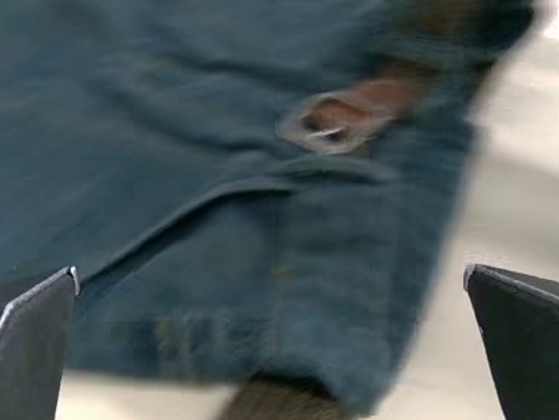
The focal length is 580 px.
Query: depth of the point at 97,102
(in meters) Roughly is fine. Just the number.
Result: 0.33
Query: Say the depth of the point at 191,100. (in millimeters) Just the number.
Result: 337
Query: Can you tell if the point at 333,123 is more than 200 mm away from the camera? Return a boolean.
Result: True
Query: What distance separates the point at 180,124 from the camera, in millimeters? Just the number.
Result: 318
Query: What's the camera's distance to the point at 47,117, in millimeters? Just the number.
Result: 311
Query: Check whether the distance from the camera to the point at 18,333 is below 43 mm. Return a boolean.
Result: False
